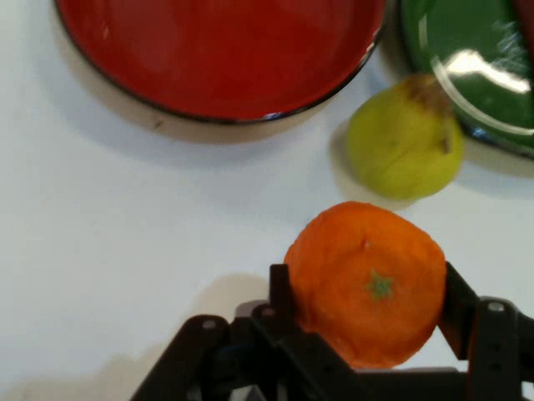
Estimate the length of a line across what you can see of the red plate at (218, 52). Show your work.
Actual size ~ 19.5 cm
Edge pixels: (88, 61), (365, 61)
Apparent size = 365 - 88 = 277 px
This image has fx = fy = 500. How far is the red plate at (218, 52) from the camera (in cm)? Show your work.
Distance from the camera = focal length * actual size / apparent size = 500 * 19.5 / 277 = 35.2 cm
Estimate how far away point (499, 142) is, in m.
0.37
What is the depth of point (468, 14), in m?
0.43
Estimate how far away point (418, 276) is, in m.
0.16
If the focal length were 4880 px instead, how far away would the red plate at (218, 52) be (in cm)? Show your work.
Distance from the camera = focal length * actual size / apparent size = 4880 * 19.5 / 277 = 343.5 cm
